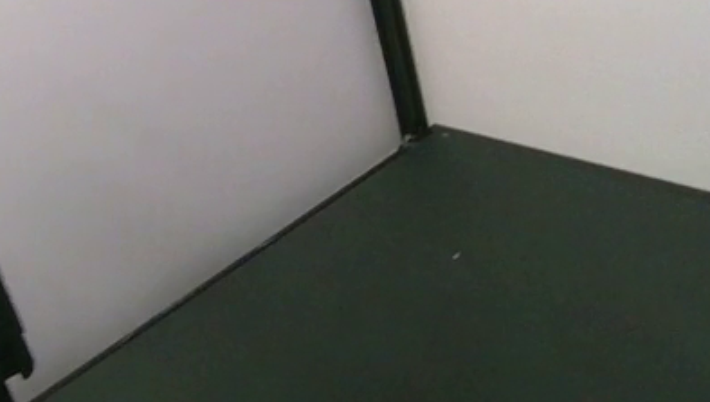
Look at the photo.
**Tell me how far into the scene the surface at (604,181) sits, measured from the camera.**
0.847 meters

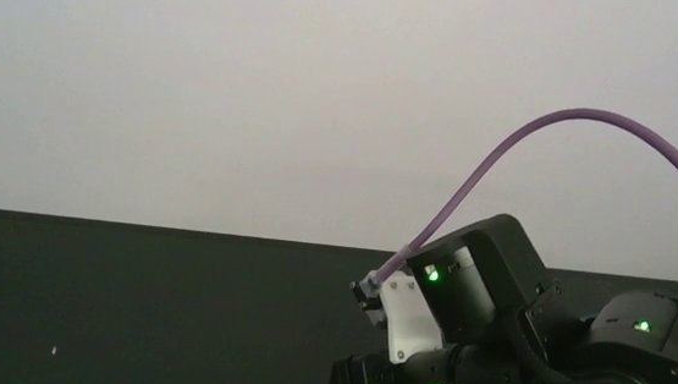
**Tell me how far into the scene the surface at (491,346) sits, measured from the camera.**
0.307 meters

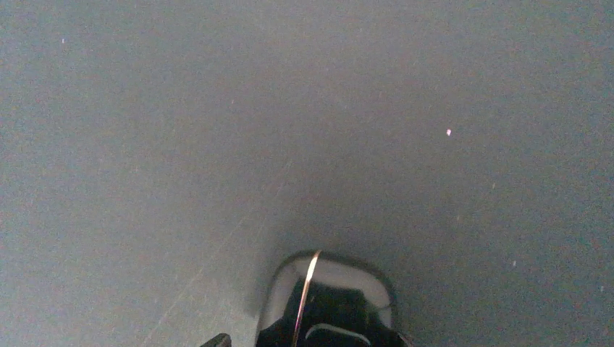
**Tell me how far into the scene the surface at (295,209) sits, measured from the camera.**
0.125 meters

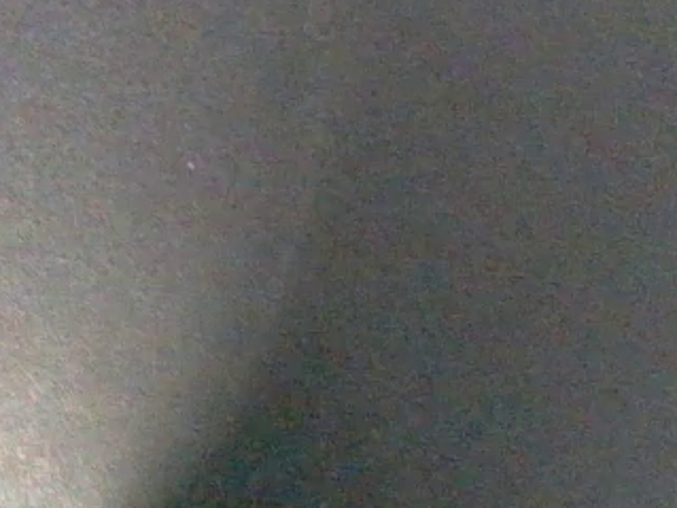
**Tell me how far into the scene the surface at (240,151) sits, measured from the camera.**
0.109 meters

